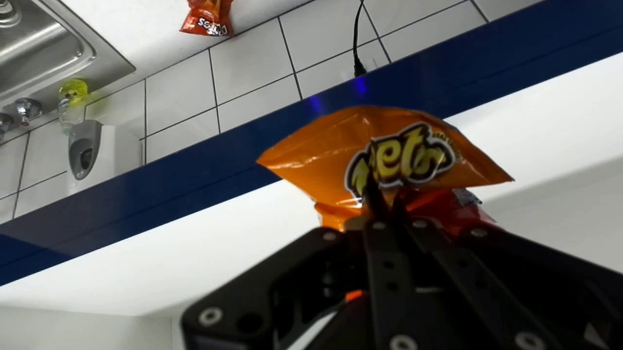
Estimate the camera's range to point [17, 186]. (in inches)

Roughly 37.6 inches.

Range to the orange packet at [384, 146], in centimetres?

Roughly 14.3 centimetres.

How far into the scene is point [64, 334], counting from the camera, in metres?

Roughly 0.466 metres.

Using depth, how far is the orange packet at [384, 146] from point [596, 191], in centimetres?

Roughly 51.3 centimetres.

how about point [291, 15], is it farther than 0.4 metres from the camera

Yep.

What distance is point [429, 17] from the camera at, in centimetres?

Roughly 76.4 centimetres.

